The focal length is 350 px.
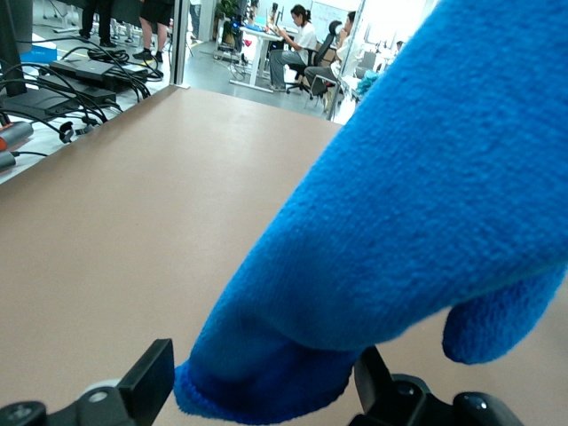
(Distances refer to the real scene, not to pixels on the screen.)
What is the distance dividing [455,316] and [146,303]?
38.1 centimetres

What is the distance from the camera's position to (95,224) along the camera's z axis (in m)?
0.51

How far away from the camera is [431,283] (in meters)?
0.08

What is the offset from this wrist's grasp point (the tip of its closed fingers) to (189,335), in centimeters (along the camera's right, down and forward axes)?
(-9.8, 7.1, 21.8)

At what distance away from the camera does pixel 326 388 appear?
0.12 meters

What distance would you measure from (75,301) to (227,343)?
0.36m

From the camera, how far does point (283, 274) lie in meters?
0.09

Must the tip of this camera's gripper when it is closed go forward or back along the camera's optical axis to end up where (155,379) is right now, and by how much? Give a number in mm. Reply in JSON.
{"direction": "back", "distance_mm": 32}

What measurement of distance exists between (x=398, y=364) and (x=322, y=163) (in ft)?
1.31

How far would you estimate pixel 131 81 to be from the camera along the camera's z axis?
1.03 m

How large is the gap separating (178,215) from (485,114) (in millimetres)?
553

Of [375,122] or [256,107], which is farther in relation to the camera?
[256,107]

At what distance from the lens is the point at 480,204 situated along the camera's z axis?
7.4 centimetres

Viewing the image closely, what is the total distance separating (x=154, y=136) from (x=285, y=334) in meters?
0.84

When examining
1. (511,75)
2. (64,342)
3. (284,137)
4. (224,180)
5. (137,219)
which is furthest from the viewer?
(284,137)

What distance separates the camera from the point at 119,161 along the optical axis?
69.3 centimetres

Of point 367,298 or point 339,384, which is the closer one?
point 367,298

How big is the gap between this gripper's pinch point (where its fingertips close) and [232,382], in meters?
0.05

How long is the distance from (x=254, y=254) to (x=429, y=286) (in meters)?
0.05

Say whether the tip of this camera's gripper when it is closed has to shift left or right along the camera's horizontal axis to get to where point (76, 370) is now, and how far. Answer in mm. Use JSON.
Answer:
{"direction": "left", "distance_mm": 187}

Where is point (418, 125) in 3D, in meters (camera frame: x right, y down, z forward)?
(0.030, -0.021, 0.078)

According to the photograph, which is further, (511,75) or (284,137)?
(284,137)

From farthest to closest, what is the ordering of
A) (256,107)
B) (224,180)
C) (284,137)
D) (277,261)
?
(256,107)
(284,137)
(224,180)
(277,261)

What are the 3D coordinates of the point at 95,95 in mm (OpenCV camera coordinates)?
(-491, -312, 876)

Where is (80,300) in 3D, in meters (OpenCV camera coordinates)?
(-0.235, 0.095, 0.388)

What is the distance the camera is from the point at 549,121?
0.07 meters

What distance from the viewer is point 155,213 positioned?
0.57 m
